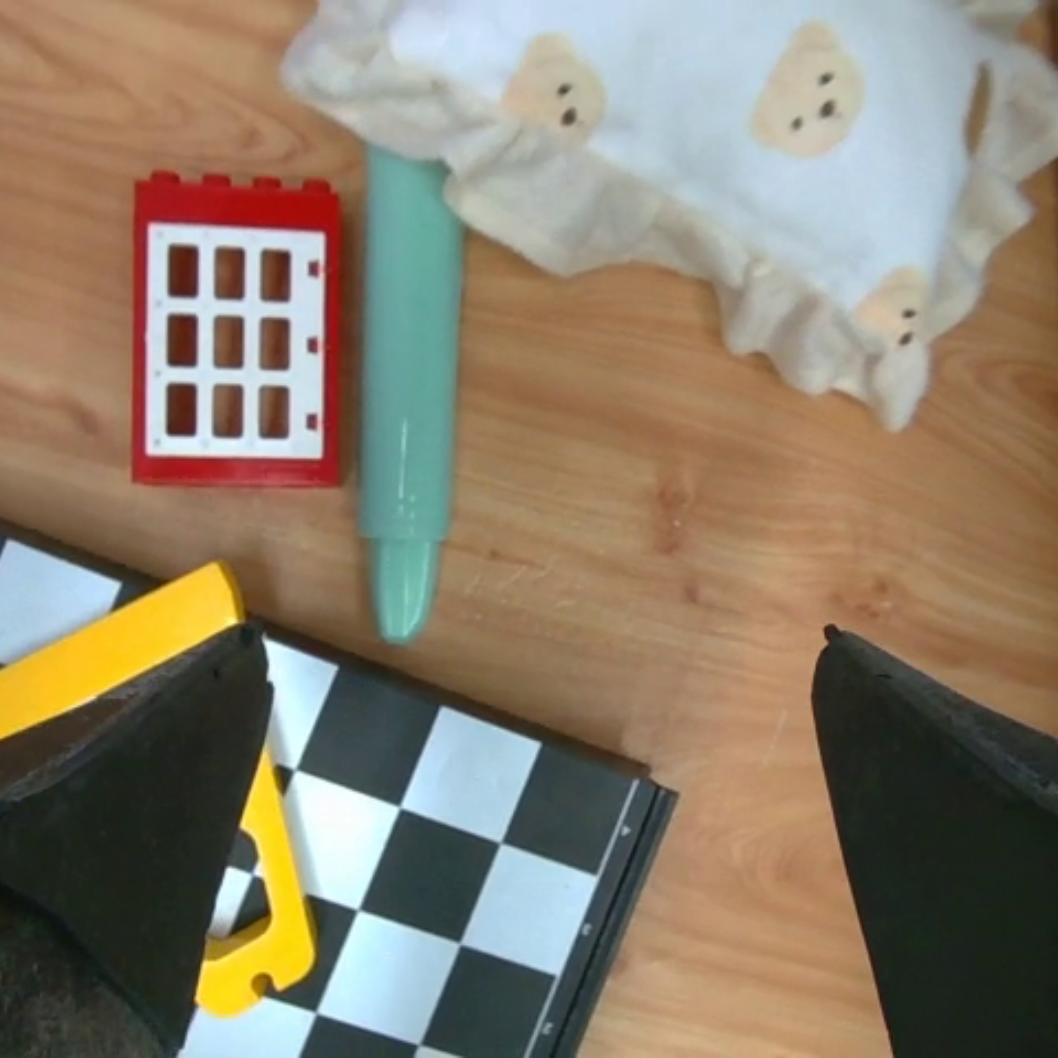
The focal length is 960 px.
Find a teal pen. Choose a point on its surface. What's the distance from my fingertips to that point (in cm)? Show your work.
Where the fingertips would meet: at (539, 649), depth ≈ 14.9 cm
Teal pen: at (411, 243), depth ≈ 31.0 cm
Ahead = object depth - fingertip depth = 31.0 - 14.9 = 16.1 cm
Right of the fingertips ≈ -4.3 cm
Down from the fingertips ≈ -11.3 cm
Straight-line distance = sqrt(ahead^2 + right^2 + down^2) = sqrt(16.1^2 + (-4.3)^2 + (-11.3)^2) = 20.1 cm
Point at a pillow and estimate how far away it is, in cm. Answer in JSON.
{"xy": [774, 144], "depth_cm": 30.2}
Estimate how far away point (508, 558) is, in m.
0.350
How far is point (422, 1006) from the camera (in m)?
0.309
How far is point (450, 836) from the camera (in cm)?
31.0
